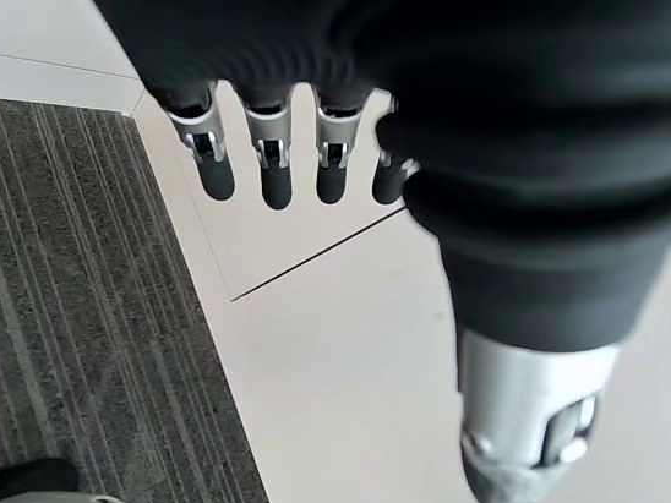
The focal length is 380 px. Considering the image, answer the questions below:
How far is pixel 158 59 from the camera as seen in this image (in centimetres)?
6.9

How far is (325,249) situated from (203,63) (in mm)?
398

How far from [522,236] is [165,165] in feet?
2.385

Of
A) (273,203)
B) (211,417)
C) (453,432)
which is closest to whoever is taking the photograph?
(273,203)

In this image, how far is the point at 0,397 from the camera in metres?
0.451

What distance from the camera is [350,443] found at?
0.482 metres

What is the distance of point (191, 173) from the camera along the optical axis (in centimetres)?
63.4

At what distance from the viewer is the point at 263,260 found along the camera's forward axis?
0.546 meters

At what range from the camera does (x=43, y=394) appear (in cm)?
48.0

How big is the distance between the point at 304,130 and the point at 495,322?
1.426 ft

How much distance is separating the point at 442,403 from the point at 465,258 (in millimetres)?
375

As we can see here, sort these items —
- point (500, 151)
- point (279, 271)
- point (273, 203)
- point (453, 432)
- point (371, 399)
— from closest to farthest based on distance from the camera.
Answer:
1. point (500, 151)
2. point (273, 203)
3. point (453, 432)
4. point (371, 399)
5. point (279, 271)

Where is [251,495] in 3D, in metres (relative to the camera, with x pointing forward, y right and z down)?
(0.607, -0.141, 0.408)

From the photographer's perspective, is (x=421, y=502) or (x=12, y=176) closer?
(x=421, y=502)

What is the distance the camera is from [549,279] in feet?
0.162

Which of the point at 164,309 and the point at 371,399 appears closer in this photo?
the point at 371,399

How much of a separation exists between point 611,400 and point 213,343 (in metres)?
0.574

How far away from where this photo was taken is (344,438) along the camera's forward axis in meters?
0.488

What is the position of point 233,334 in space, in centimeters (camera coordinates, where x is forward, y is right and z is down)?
(63.1, -17.4, 14.2)

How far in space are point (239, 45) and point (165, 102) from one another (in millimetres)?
66

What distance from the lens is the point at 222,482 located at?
58.5 centimetres

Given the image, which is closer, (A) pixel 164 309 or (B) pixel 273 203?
(B) pixel 273 203

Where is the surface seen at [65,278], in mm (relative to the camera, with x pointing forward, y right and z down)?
(547, -396, 40)
